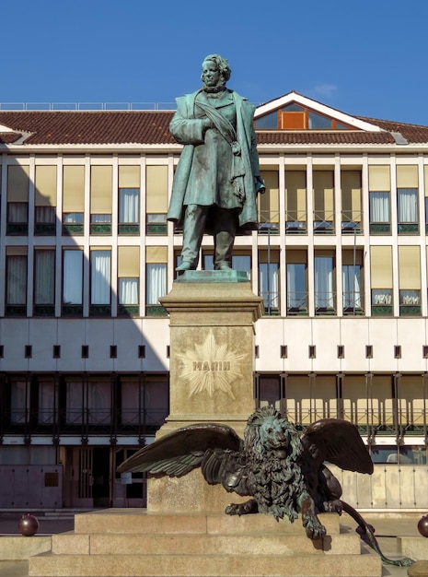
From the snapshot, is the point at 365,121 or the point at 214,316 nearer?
the point at 214,316

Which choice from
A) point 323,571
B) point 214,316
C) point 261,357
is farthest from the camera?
point 261,357

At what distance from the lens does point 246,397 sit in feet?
51.7

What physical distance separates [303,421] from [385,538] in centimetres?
3250

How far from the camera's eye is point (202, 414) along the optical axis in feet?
51.5

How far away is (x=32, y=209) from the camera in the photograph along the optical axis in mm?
55469

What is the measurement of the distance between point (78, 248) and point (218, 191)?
3917cm

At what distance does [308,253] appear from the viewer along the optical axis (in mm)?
55000

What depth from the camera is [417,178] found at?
182 feet

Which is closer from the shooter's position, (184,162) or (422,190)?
(184,162)

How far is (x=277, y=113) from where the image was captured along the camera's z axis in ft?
192

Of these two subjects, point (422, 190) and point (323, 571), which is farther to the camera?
point (422, 190)

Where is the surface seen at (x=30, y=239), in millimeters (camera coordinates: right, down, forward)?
(-8597, -2311, 55375)

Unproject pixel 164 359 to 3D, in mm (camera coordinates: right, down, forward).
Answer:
(-2264, 3208, 53750)

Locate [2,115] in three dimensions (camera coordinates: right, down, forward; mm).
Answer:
(-11434, -9321, 63719)

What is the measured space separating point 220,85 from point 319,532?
6.75 metres

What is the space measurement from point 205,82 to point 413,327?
38.5m

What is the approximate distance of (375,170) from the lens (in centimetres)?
5566

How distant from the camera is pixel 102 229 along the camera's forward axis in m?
55.6

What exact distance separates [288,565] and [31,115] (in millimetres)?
52600

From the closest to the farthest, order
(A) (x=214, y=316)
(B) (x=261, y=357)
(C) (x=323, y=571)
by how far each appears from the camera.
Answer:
(C) (x=323, y=571) < (A) (x=214, y=316) < (B) (x=261, y=357)

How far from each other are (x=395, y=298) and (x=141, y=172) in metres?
13.2

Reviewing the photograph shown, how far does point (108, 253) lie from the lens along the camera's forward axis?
55.4 meters
